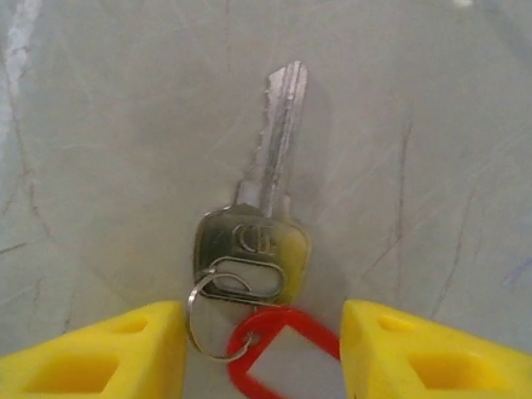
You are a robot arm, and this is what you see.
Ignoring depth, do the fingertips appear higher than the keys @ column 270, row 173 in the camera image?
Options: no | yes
no
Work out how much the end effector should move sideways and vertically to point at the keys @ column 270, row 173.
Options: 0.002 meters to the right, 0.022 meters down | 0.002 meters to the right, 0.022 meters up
0.002 meters to the right, 0.022 meters up
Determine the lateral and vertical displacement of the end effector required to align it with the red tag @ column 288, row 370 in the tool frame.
0.006 meters to the right, 0.019 meters down
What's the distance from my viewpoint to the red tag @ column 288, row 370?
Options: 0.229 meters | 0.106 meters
0.106 meters
